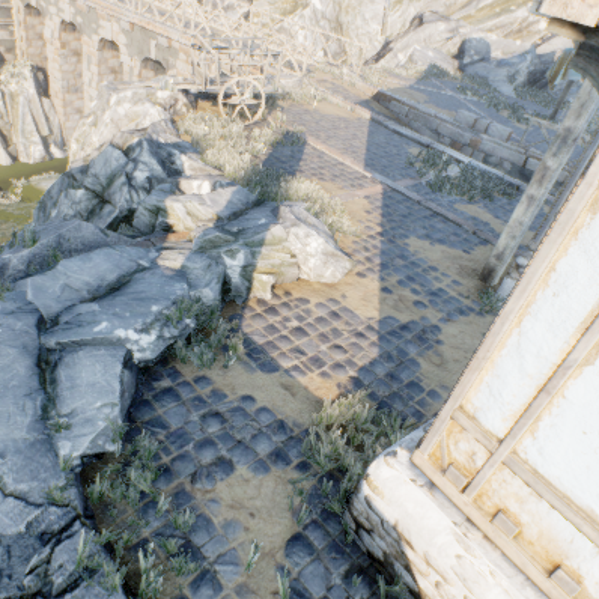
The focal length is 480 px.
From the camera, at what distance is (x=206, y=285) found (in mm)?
6253

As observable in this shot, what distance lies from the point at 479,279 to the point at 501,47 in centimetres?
2716

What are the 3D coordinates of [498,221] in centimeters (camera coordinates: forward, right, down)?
(1117, 457, -178)

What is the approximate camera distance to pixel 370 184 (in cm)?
1127

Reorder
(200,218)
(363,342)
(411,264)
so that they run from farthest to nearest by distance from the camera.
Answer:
(411,264) > (200,218) > (363,342)

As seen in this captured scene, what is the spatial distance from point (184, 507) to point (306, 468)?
48.2 inches

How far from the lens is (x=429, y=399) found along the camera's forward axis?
233 inches

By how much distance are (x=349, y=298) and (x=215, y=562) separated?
429 centimetres

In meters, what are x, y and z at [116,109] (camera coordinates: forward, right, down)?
(10.53, -4.02, -4.17)

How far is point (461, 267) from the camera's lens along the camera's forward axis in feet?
29.3

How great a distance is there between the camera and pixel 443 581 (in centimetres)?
354

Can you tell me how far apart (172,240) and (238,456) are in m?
3.97

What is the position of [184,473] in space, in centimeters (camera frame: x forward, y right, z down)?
(438, -106, 160)

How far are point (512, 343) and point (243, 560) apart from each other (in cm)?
272

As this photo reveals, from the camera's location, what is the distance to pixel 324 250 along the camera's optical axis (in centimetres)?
738

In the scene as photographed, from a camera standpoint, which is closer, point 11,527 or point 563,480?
point 563,480

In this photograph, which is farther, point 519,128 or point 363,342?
point 519,128

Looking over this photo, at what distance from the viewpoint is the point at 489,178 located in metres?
12.9

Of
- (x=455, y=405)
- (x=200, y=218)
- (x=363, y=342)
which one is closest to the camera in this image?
(x=455, y=405)

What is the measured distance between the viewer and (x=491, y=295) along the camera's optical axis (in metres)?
7.92

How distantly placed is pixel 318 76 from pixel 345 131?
249 inches

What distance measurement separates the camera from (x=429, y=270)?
28.1 ft

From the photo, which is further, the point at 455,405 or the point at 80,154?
the point at 80,154
